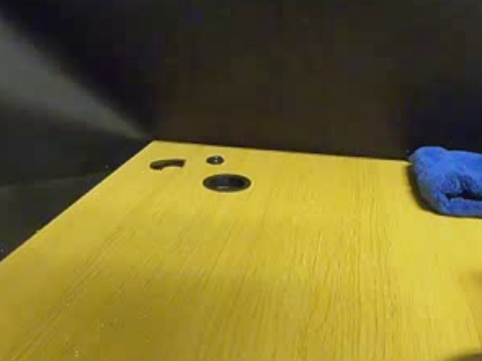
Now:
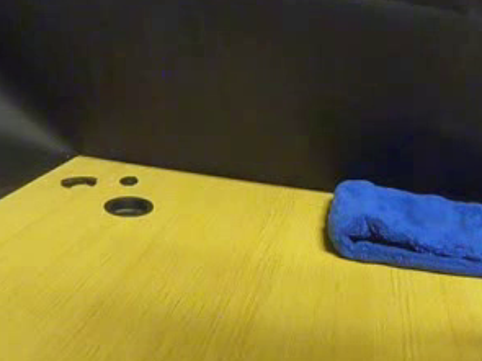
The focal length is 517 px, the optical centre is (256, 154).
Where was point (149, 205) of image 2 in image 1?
[245, 180]
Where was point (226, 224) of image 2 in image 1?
[328, 192]
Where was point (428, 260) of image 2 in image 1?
out of view
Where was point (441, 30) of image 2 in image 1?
out of view
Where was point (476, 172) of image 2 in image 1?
out of view
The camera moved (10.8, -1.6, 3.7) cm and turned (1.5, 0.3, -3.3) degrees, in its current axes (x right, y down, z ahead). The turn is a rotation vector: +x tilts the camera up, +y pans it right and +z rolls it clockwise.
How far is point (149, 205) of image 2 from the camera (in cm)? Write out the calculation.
Same point in image 1: (245, 180)
Lens distortion: too large to triangulate
Estimated depth ~ 58.3 cm
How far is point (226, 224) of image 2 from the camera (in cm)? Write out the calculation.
Same point in image 1: (328, 192)
Lens distortion: too large to triangulate
Estimated depth ~ 55.1 cm
